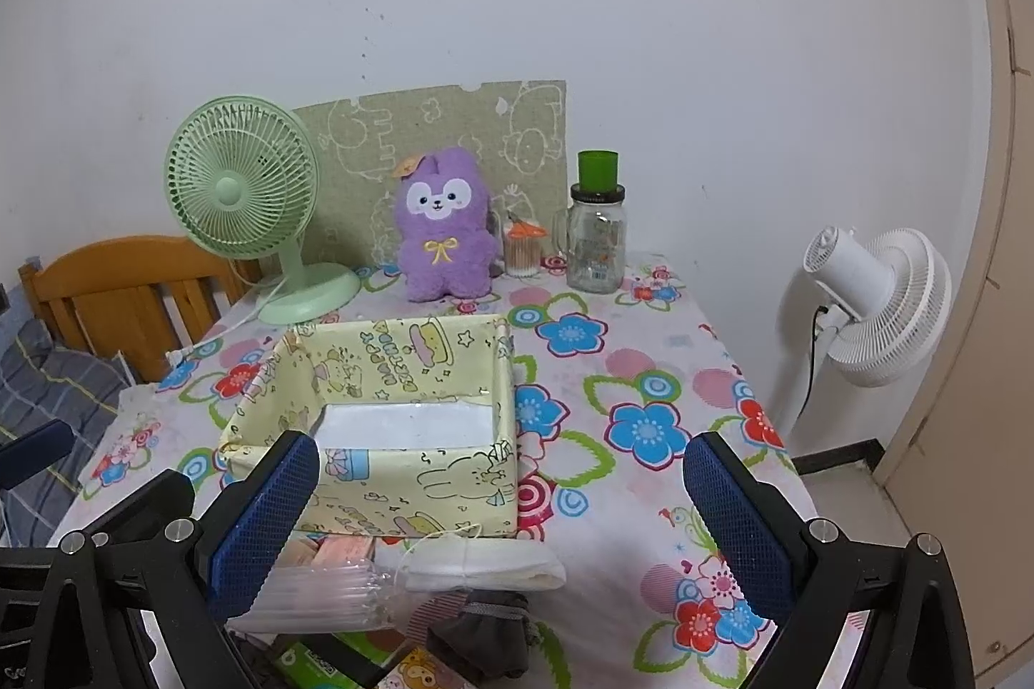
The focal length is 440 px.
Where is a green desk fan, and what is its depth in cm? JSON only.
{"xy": [239, 161], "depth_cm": 42.7}
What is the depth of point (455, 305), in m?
0.589
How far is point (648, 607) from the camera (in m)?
0.224
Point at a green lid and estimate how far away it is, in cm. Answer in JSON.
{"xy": [596, 163], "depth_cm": 52.1}
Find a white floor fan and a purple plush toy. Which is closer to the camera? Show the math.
White floor fan: at (874, 276), depth ≈ 50.8 cm
Purple plush toy: at (445, 254), depth ≈ 58.0 cm
Depths: 50.8 < 58.0
Closer: white floor fan
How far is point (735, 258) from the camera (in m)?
0.708
